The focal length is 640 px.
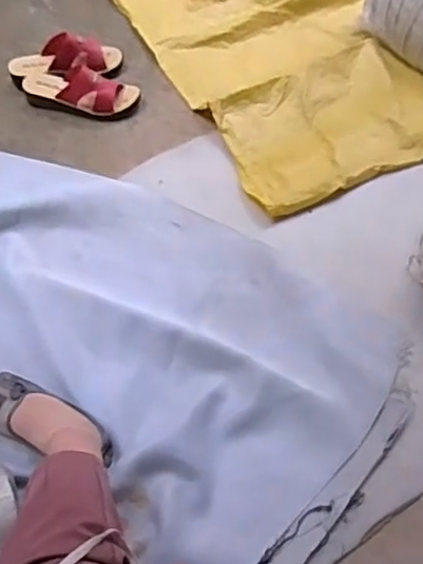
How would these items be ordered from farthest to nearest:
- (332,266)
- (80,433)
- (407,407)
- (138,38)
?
(138,38) → (332,266) → (407,407) → (80,433)

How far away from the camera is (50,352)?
99.2 centimetres

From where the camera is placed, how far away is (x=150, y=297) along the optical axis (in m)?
1.061

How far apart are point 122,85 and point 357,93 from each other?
48.1 centimetres

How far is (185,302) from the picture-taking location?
106.3 centimetres

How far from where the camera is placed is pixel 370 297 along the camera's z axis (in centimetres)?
111.5

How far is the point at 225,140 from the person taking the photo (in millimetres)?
1286

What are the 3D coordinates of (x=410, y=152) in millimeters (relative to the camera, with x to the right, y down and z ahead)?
(378, -237, 1297)

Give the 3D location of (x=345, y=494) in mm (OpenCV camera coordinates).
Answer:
(193, 306, 891)

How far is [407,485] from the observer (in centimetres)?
92.8

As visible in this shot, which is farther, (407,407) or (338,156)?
(338,156)

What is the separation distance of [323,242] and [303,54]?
503 millimetres

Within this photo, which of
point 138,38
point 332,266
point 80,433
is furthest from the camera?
point 138,38

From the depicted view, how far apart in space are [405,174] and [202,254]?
424mm

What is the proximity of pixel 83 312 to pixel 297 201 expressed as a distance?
1.436ft

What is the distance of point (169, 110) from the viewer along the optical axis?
1.363 m

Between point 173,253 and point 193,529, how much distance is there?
18.79 inches

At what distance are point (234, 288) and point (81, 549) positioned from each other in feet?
2.054

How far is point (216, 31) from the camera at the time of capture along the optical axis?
1.500 metres

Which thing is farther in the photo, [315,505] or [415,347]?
[415,347]

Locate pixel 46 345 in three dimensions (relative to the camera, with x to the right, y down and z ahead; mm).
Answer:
(-258, 101, 997)

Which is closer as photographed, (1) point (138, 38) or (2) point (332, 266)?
(2) point (332, 266)

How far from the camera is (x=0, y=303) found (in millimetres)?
1041
